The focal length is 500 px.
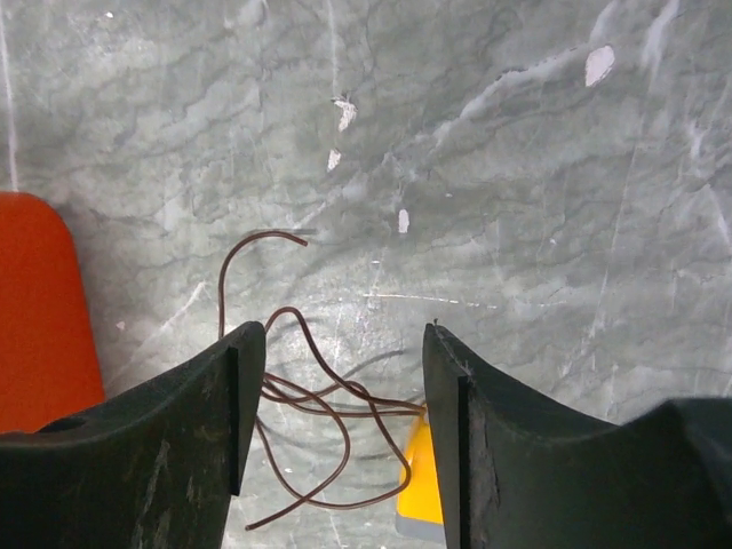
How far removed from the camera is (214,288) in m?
0.195

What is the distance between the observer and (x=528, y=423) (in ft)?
0.226

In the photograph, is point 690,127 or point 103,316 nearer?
point 690,127

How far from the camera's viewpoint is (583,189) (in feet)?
0.519

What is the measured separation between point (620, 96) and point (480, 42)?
4.5cm

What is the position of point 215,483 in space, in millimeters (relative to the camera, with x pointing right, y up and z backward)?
(-30, -42, -98)

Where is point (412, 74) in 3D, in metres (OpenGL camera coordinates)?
(0.015, 0.063, -0.156)

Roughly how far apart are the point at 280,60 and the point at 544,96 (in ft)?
0.278

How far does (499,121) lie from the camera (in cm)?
15.6

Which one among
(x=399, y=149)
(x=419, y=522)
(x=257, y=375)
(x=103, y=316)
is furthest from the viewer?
(x=103, y=316)

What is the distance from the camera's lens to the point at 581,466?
0.047 metres

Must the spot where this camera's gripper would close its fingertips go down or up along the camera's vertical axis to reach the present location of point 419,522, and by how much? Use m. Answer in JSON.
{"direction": "down", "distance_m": 0.076}

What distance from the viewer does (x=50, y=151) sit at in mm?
188

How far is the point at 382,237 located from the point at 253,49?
76 mm

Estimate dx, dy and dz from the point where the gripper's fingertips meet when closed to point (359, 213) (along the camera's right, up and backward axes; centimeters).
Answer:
(0.5, 3.9, -2.5)

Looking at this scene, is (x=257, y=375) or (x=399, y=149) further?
(x=399, y=149)

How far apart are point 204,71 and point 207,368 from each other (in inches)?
4.40

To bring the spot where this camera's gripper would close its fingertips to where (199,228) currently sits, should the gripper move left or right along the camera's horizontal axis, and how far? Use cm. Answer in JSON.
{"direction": "left", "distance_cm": 5.6}

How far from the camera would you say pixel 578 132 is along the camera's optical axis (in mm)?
153

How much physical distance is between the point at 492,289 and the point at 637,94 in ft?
0.245

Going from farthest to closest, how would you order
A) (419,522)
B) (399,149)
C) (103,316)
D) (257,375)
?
(103,316)
(419,522)
(399,149)
(257,375)

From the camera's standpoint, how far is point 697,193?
6.00 inches

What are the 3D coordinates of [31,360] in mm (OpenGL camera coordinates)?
(-125, -32, -183)

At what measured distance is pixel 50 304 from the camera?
0.189 m

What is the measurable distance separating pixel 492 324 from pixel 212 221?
0.361 ft

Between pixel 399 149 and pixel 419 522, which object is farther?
pixel 419 522

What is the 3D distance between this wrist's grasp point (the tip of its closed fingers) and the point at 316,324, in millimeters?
45
